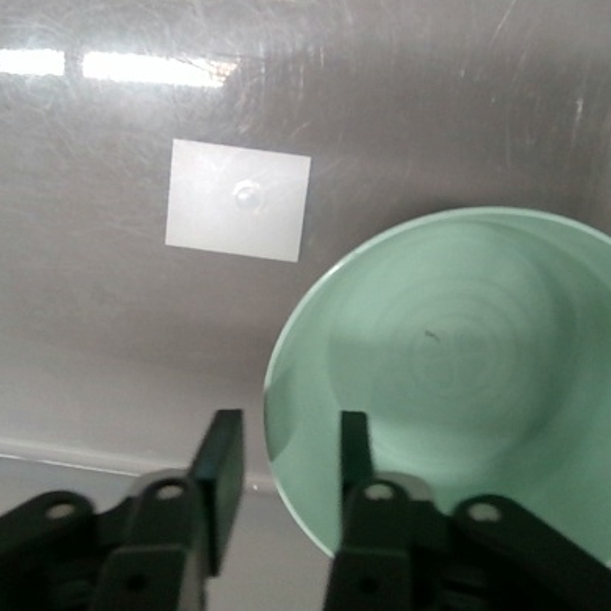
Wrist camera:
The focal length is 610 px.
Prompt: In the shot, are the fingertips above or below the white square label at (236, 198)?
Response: The fingertips appear below the white square label at (236, 198) in the shot.

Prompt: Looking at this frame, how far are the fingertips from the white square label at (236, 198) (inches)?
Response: It measures 3.4 inches.

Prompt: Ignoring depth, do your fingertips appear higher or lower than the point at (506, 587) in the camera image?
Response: In the camera image, the fingertips appear higher than the point at (506, 587).

